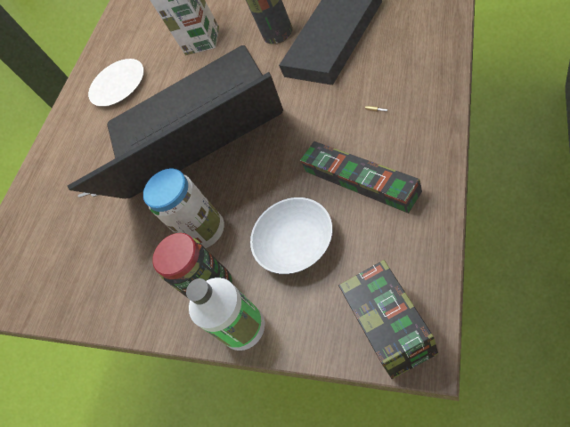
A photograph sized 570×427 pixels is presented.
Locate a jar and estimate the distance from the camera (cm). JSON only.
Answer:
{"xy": [186, 261], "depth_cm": 68.3}

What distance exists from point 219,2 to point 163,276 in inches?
30.84

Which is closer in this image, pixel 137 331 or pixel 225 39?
pixel 137 331

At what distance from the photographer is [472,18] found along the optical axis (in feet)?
2.986

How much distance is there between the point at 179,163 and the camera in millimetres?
913

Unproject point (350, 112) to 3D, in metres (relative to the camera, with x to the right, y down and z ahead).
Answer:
(0.116, -0.179, 0.891)

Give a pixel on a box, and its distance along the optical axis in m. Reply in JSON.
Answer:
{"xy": [362, 176], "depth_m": 0.768}

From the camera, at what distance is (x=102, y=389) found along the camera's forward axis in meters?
1.595

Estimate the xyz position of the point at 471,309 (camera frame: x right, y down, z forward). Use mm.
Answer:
(499, 256, 1348)

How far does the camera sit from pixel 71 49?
2.728m

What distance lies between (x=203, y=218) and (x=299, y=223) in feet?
0.498

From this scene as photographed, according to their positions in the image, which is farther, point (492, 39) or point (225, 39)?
point (492, 39)

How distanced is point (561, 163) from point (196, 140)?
115.0 centimetres

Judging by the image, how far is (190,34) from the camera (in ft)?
3.568

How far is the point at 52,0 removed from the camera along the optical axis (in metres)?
3.106

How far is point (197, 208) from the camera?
77.1 cm

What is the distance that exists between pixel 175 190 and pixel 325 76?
373mm

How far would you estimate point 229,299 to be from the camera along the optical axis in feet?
2.129

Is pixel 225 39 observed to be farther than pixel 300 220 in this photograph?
Yes
